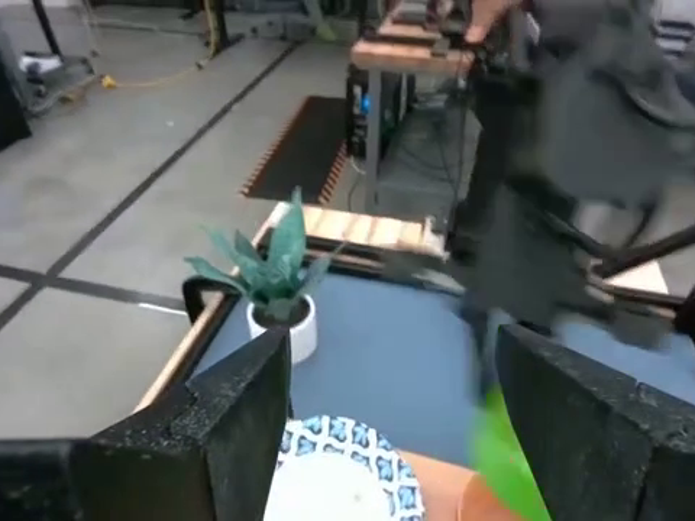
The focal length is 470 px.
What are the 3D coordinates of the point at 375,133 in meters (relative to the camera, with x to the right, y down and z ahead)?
(0.137, -0.612, 2.276)

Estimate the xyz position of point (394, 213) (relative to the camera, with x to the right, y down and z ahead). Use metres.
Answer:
(0.245, -0.244, 2.451)

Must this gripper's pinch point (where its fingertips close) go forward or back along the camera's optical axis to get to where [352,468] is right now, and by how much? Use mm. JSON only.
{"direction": "forward", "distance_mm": 377}

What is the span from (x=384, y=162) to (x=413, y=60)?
687mm

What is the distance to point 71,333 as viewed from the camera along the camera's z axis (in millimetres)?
1957

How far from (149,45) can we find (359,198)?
383.1 cm

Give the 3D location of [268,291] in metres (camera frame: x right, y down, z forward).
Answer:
(-0.104, 0.041, 0.619)

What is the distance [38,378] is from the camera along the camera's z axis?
5.842 feet

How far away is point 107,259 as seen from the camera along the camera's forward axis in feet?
7.696

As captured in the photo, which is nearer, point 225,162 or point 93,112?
point 225,162

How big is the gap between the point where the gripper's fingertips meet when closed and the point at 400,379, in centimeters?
59.4

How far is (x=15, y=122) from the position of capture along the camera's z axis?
329.5 centimetres

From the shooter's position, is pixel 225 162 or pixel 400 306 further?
pixel 225 162

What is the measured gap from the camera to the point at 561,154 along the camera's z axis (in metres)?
0.224

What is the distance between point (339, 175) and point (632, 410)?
2.894 m

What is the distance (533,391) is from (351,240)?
840mm

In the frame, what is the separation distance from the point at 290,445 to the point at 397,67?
5.787 feet

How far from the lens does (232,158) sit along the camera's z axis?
3.150m

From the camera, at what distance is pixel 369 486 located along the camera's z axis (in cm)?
47.3

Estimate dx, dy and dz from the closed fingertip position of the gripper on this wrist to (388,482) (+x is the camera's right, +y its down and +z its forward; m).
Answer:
(0.030, 0.202, 0.355)

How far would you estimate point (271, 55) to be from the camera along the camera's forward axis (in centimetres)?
487.5

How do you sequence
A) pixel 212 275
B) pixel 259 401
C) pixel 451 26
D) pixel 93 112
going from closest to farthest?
pixel 259 401 → pixel 212 275 → pixel 451 26 → pixel 93 112

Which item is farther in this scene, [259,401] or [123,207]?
[123,207]

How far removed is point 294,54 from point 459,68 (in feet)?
11.513

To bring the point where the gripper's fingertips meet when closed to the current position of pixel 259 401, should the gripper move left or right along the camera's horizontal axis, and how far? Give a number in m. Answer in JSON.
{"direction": "left", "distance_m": 0.026}

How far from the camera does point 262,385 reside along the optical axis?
8.1cm

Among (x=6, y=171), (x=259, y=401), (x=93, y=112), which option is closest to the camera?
(x=259, y=401)
